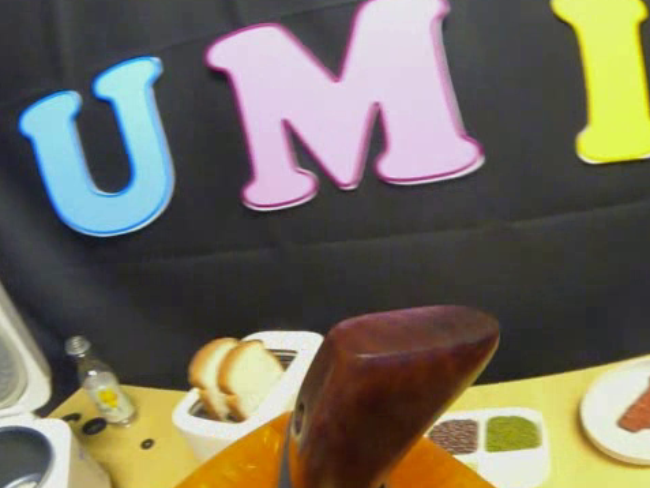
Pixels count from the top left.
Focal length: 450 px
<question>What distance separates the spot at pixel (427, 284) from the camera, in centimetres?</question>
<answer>About 63.3 cm</answer>
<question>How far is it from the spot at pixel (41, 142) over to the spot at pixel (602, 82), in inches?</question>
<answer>About 36.1 in</answer>
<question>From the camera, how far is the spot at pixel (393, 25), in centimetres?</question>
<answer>About 52.3 cm</answer>
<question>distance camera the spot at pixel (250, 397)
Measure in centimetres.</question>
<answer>About 41.0 cm</answer>
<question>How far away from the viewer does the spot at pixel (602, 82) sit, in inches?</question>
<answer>About 19.9 in</answer>
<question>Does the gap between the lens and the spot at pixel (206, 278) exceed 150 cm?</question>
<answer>Nope</answer>
